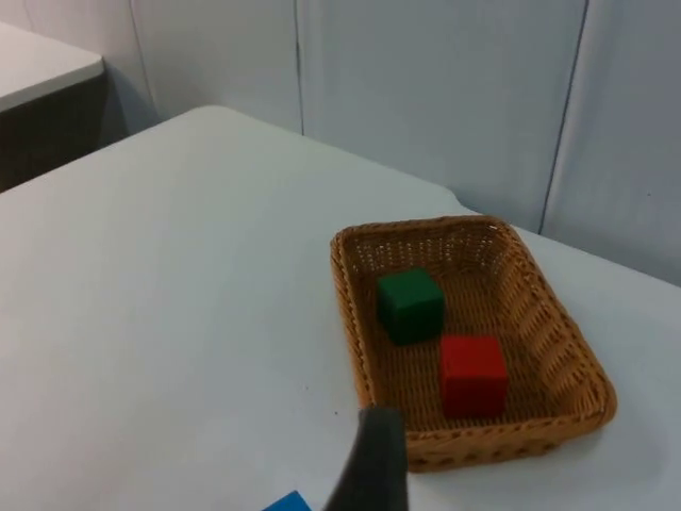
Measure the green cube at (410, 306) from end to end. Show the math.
Actual size ≈ 6.8 cm
Edges: (402, 271), (419, 341)
Apparent size = sqrt((419 - 402)^2 + (341 - 271)^2) = 72 px
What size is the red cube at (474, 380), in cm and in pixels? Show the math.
Actual size ≈ 6.6 cm
Edges: (474, 336), (474, 416)
Apparent size = 416 - 336 = 80 px
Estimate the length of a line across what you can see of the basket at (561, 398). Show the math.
Actual size ≈ 19.5 cm
Edges: (351, 360), (567, 315)
Apparent size = sqrt((567 - 351)^2 + (360 - 315)^2) = 221 px
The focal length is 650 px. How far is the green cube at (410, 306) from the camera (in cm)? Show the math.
Depth = focal length * actual size / apparent size = 650 * 6.8 / 72 = 61.4 cm
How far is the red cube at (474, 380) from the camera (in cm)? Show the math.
Depth = focal length * actual size / apparent size = 650 * 6.6 / 80 = 53.6 cm
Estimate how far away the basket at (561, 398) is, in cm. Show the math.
Depth = focal length * actual size / apparent size = 650 * 19.5 / 221 = 57.4 cm
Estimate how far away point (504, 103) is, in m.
0.755
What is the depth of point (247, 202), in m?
0.856
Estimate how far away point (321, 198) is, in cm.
85.8
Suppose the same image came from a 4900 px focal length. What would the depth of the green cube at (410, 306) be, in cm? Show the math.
Depth = focal length * actual size / apparent size = 4900 * 6.8 / 72 = 462.8 cm
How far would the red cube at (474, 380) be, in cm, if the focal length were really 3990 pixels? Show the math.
Depth = focal length * actual size / apparent size = 3990 * 6.6 / 80 = 329.2 cm
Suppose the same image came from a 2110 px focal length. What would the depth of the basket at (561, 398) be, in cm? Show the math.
Depth = focal length * actual size / apparent size = 2110 * 19.5 / 221 = 186.2 cm
